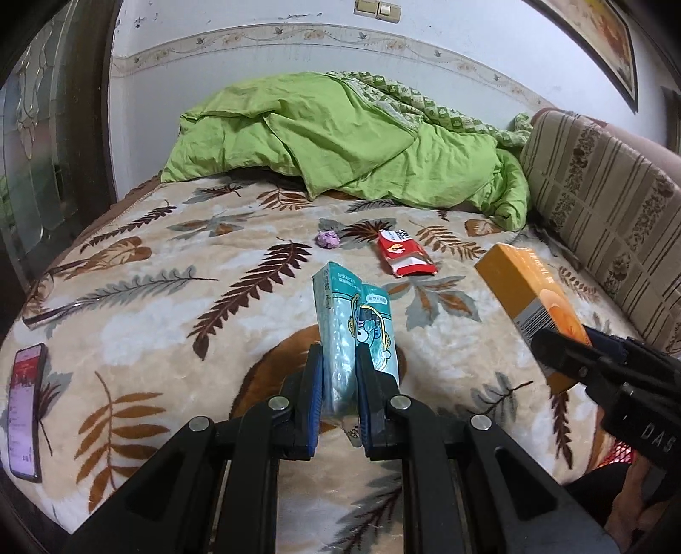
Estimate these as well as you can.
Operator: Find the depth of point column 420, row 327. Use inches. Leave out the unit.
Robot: 11.1
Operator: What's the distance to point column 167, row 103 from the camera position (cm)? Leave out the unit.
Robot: 65.2
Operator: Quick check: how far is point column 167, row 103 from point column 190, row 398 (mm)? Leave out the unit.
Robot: 1057
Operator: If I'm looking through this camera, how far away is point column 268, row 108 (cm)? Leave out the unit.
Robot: 49.7
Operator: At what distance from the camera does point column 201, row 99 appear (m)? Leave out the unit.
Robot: 0.681
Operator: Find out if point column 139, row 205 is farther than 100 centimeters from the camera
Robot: No
